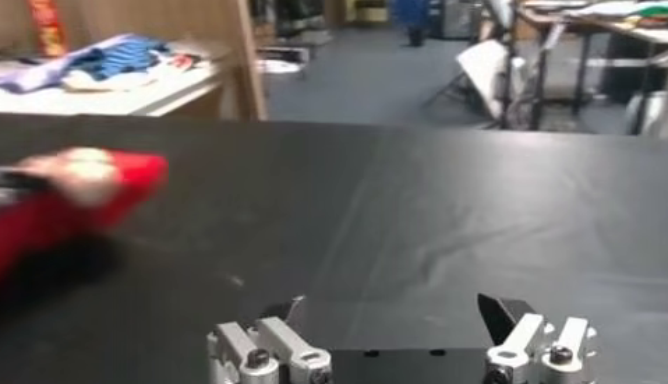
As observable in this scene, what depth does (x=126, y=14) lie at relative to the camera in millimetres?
1571

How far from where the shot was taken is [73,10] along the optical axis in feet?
5.147

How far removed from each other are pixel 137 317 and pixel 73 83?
83.5 centimetres

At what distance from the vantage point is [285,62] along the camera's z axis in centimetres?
500.8

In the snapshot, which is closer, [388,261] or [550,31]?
[388,261]

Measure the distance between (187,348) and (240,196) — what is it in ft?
0.756

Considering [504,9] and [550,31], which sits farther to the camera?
[504,9]

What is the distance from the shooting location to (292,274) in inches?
15.71

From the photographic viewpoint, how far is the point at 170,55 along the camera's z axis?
121.1cm

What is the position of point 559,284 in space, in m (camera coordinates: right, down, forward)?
(0.182, 0.074, 0.355)

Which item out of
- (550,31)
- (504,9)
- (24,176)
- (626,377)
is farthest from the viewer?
(504,9)

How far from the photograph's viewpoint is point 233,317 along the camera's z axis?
356 millimetres

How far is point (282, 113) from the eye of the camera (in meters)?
3.591

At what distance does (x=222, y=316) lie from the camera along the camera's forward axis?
35.9 centimetres

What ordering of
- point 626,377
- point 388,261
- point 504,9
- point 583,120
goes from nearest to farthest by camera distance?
point 626,377
point 388,261
point 583,120
point 504,9

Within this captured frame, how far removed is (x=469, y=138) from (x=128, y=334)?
48.3cm

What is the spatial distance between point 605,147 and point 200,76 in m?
0.955

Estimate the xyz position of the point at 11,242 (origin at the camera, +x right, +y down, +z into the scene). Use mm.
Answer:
(-223, 35, 336)

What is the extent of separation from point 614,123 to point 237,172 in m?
3.083

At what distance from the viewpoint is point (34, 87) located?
1.052 metres

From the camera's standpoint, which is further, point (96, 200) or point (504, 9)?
point (504, 9)

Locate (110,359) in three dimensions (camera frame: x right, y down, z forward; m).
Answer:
(-0.154, 0.116, 0.329)

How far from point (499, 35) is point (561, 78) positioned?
624 mm
